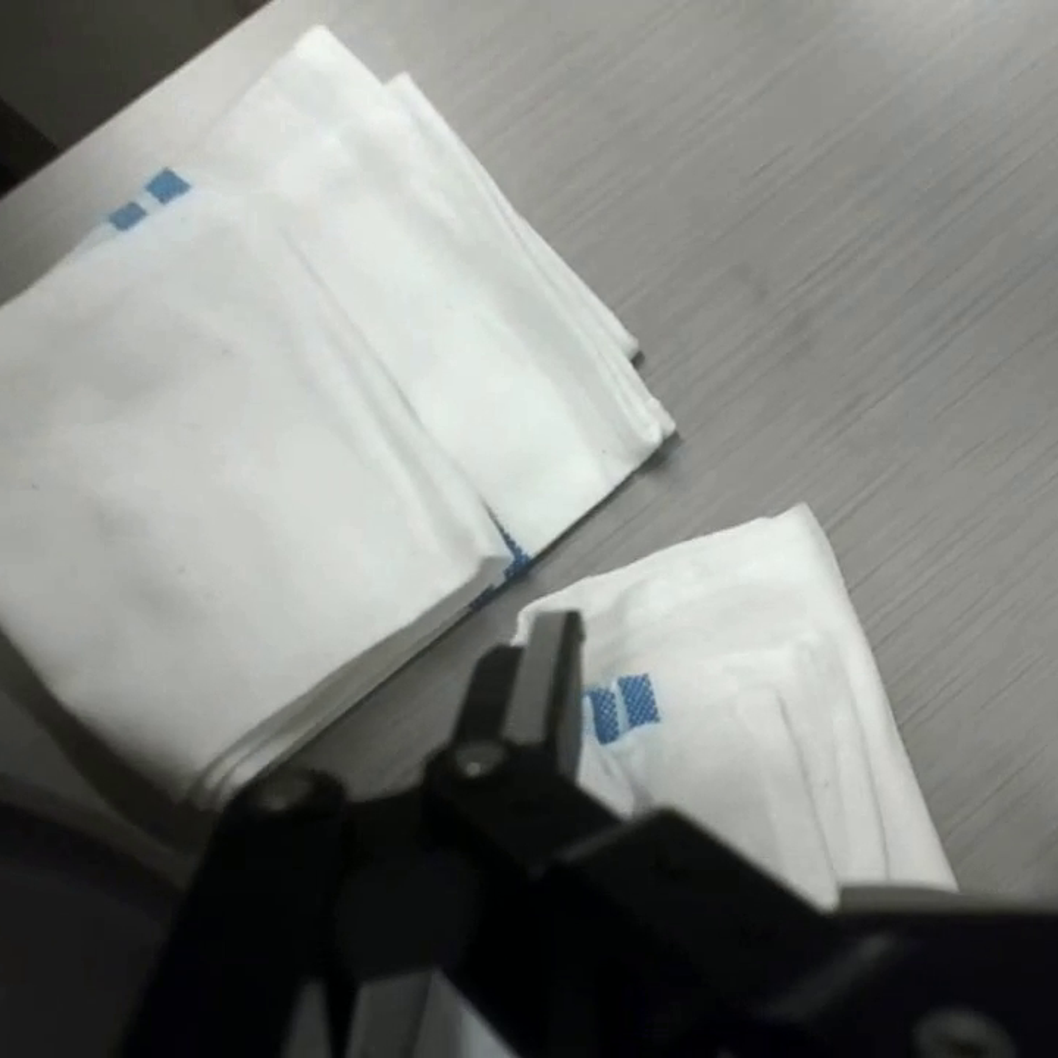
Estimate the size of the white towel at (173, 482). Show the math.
Actual span: about 14.7 cm
Opposite edges: (28, 291), (342, 705)
Apparent span = sqrt((342 - 28)^2 + (705 - 291)^2) = 520 px
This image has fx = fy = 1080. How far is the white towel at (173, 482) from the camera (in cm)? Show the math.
Distance from the camera = focal length * actual span / apparent span = 1080 * 14.7 / 520 = 30.5 cm
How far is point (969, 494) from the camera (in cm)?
34.9
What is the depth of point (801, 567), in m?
0.329
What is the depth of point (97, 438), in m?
0.309
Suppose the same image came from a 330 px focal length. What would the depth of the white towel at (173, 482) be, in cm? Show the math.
Distance from the camera = focal length * actual span / apparent span = 330 * 14.7 / 520 = 9.3 cm
